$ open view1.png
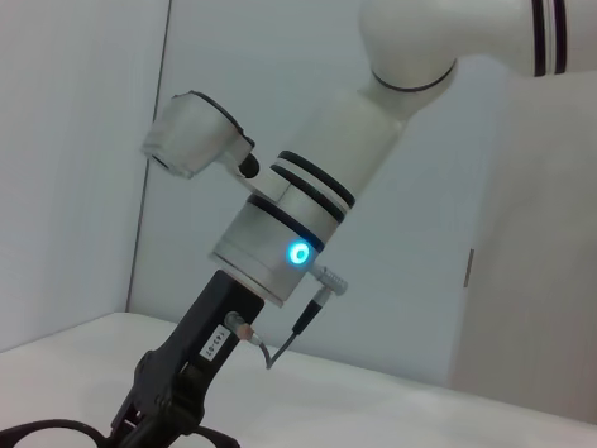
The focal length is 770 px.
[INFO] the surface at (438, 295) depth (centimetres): 84.5
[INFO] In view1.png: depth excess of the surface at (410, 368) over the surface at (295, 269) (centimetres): 40.2
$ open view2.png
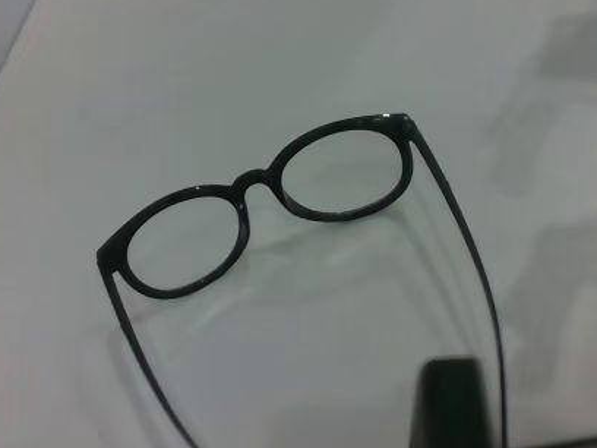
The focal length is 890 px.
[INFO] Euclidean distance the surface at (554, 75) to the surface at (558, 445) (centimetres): 18.7
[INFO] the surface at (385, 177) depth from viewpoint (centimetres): 40.7
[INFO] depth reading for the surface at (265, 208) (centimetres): 41.7
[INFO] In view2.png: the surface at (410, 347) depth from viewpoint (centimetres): 34.6
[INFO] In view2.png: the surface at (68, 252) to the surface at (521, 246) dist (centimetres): 21.7
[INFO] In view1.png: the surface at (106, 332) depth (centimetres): 80.1
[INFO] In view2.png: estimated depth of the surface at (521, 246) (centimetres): 36.0
